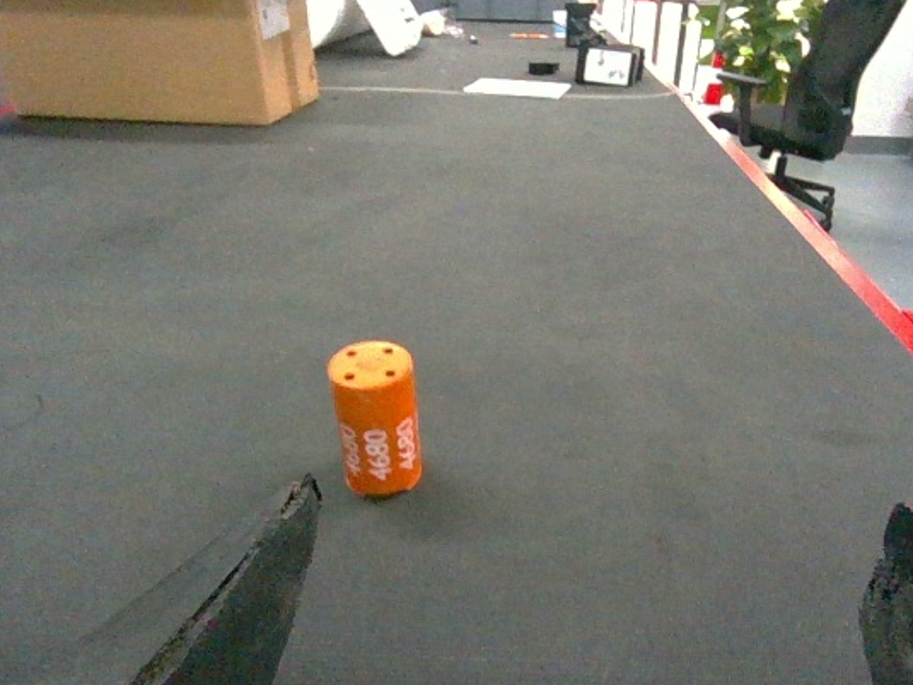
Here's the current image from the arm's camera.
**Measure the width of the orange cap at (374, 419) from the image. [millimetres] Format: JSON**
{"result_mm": 42}

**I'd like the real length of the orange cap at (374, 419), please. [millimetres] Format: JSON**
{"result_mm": 88}

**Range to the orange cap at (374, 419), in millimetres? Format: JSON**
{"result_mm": 363}

